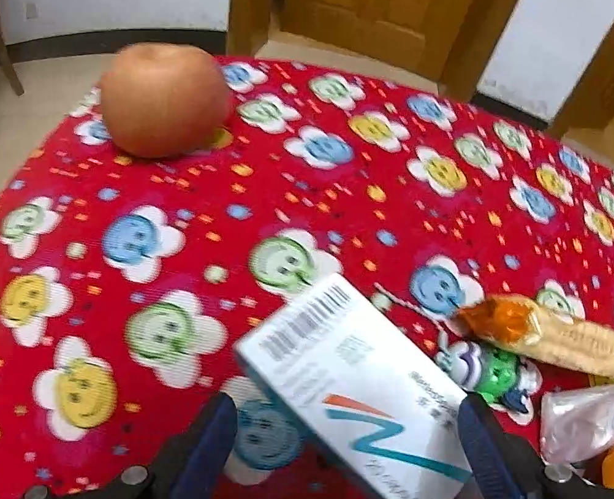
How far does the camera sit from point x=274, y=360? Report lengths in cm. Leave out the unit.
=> 11.9
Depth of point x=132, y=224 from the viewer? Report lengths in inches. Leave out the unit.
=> 6.7
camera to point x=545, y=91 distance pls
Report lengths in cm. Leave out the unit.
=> 116.2
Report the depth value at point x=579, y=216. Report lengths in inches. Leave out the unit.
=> 8.9
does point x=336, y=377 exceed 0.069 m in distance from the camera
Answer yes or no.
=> Yes.
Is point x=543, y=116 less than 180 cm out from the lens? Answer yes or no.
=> Yes.
